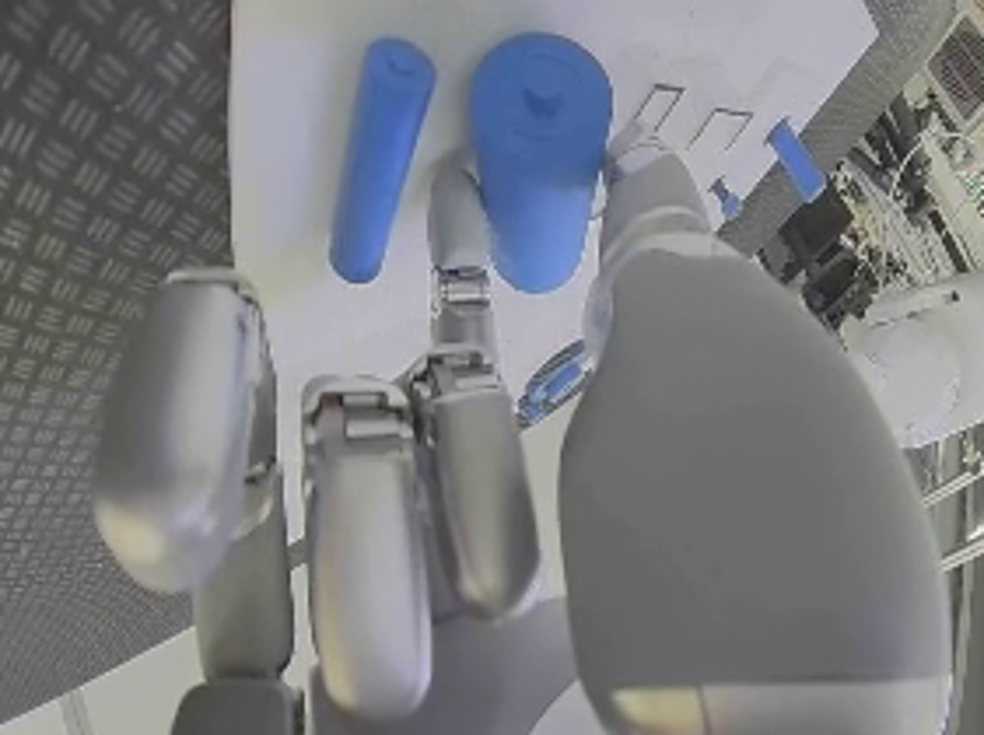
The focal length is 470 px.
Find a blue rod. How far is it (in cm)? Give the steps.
Position in the image: (379, 162)
Opposite edges: (356, 283), (405, 39)
Span in pixels = sqrt((405 - 356)**2 + (283 - 39)**2) = 249 px
Physical span ~ 5.2 cm
Depth = focal length * physical span / span in pixels = 470 * 5.2 / 249 = 9.8 cm
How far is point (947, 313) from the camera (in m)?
0.31
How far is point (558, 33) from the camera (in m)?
0.11
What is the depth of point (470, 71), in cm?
10.6
